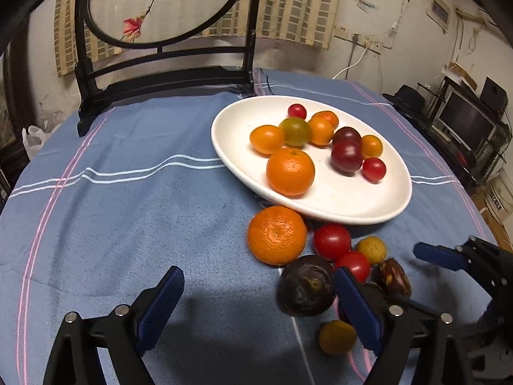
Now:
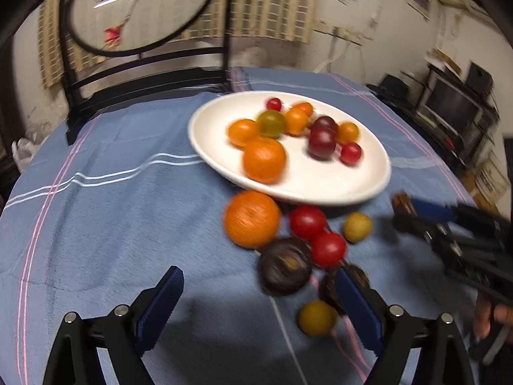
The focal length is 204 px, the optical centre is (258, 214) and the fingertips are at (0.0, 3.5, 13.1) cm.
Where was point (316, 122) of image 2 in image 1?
[338, 133]
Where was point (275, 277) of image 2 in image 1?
[300, 298]
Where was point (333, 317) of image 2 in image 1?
[353, 338]
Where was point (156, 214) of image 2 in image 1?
[172, 220]
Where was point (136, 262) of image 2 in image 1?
[150, 272]
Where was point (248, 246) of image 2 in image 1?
[273, 263]
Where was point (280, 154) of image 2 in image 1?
[309, 167]
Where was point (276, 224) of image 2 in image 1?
[302, 243]
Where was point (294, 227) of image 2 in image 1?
[319, 246]
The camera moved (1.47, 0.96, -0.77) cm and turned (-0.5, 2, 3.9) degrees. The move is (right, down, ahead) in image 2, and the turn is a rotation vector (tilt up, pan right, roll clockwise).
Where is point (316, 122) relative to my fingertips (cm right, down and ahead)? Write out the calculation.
Same point in image 1: (338, 133)
Lens distortion: too large to triangulate
Depth by eye ≈ 23.9 cm
Right of the camera ≈ 7.5 cm
Down from the camera ≈ -11.9 cm
From the fingertips = (right, down, depth) − fingertips = (7.5, -11.9, 23.9) − (0.0, 3.5, 13.1) = (7.5, -15.4, 10.8) cm
Would closing now pinch that exact spot? no
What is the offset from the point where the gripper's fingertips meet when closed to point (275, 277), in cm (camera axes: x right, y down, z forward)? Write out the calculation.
Same point in image 1: (300, 298)
Lens distortion: too large to triangulate
Depth by eye ≈ 13.0 cm
Right of the camera ≈ 1.1 cm
Down from the camera ≈ 4.2 cm
From the fingertips = (right, down, depth) − fingertips = (1.1, 4.2, 13.0) − (0.0, 3.5, 13.1) = (1.1, 0.7, -0.1) cm
Would closing now pinch that exact spot? yes
